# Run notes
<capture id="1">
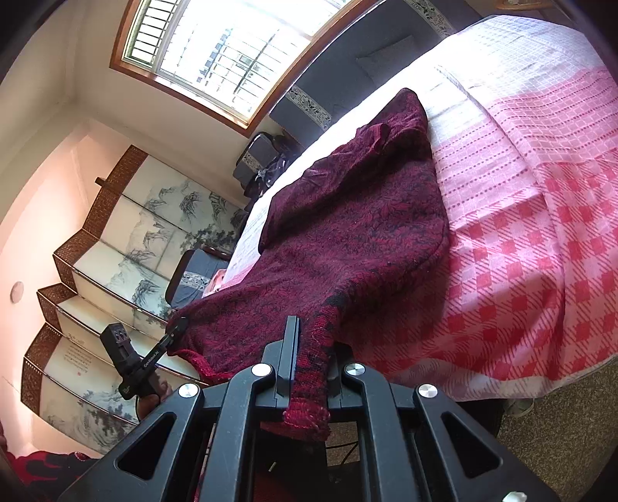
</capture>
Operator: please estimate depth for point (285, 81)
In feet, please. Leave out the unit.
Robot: 4.2
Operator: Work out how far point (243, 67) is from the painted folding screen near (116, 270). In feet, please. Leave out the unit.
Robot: 6.6
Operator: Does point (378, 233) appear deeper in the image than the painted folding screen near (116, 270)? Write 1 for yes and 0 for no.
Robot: 0
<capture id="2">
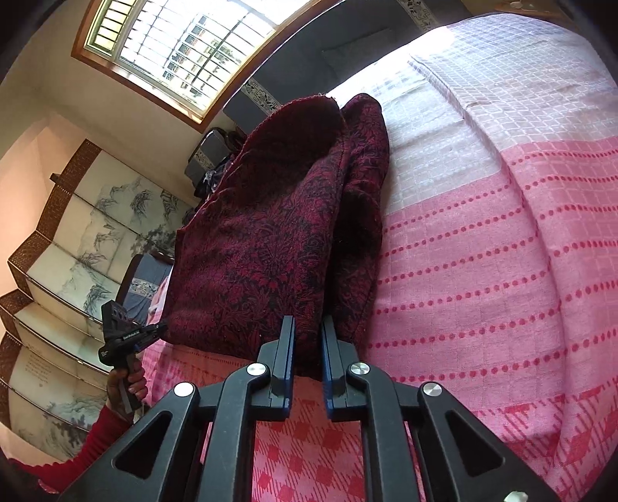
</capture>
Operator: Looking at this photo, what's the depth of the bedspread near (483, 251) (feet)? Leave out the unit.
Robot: 0.3
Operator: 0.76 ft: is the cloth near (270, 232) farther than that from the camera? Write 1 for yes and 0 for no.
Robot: 0
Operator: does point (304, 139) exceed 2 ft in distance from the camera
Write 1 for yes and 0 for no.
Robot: 0
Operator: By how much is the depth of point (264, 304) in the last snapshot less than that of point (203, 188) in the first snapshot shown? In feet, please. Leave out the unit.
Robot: 6.5
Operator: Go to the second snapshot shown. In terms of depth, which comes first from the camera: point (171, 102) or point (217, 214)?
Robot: point (217, 214)
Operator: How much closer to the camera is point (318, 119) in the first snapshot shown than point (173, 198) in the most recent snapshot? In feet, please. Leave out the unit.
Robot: 2.0
